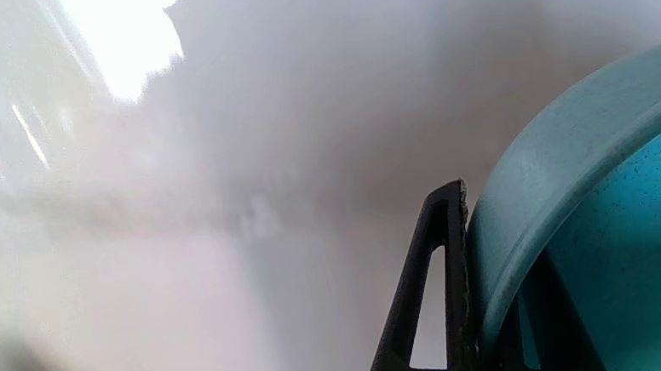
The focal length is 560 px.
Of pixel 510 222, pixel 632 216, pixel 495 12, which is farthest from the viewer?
pixel 495 12

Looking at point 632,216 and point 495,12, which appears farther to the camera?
point 495,12

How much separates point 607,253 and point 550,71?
0.312 ft

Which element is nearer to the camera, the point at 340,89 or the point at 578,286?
the point at 578,286

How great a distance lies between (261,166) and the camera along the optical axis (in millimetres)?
219

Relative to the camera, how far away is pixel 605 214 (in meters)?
0.137

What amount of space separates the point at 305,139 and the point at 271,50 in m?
0.034

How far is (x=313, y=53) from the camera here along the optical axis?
0.209 metres

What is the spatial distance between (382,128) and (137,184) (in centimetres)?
9.5

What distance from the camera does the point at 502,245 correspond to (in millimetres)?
86

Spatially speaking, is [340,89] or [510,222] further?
[340,89]

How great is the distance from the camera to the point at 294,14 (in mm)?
208

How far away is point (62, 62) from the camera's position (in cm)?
21.2

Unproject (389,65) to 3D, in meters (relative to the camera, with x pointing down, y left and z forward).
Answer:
(-0.045, -0.023, 0.211)

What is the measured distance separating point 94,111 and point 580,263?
0.174 meters

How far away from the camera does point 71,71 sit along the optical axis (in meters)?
0.212

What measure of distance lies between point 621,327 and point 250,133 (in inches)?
5.73

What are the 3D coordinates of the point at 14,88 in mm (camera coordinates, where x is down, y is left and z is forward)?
(-33, 110, 216)

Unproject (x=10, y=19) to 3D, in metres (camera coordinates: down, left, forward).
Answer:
(-0.056, 0.109, 0.213)

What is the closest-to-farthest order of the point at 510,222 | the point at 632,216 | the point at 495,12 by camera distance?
1. the point at 510,222
2. the point at 632,216
3. the point at 495,12

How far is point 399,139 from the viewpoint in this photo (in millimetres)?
215

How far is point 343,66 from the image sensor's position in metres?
0.211

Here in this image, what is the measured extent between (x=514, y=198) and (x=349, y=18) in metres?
0.135
